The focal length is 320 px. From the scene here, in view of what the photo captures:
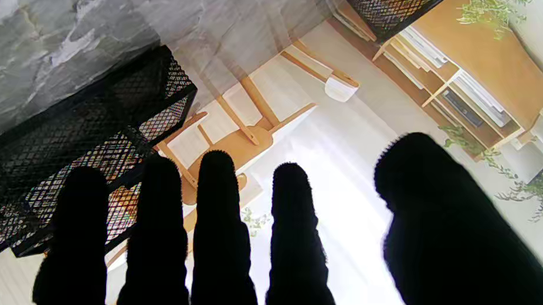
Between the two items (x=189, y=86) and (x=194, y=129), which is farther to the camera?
(x=194, y=129)

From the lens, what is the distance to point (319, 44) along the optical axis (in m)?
0.581

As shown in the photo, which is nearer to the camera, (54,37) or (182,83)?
(54,37)

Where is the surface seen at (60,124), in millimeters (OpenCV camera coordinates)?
(-138, -18, 193)

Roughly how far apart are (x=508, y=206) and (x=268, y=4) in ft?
1.575

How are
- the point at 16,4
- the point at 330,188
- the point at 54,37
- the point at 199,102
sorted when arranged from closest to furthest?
the point at 16,4 → the point at 54,37 → the point at 199,102 → the point at 330,188

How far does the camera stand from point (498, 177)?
1.792 ft

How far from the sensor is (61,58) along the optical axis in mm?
155

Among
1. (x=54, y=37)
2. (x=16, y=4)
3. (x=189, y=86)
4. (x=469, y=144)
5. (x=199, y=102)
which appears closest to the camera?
(x=16, y=4)

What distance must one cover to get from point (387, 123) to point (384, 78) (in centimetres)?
8.4

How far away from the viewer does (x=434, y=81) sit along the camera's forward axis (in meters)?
0.578

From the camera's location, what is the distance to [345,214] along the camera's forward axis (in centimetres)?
49.9

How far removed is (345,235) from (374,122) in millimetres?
189

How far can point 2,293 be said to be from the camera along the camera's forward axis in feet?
1.425

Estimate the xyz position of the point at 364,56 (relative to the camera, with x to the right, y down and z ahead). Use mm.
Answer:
(159, -169, 580)

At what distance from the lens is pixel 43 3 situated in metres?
0.116

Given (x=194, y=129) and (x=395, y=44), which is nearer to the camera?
(x=194, y=129)

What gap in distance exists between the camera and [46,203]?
0.206m

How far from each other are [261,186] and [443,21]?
0.457 meters

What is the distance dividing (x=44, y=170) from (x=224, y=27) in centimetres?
18.6

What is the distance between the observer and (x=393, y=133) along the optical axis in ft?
1.779

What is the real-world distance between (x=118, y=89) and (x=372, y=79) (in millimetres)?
459

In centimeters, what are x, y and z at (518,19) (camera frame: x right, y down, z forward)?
(46.3, -25.3, 66.0)
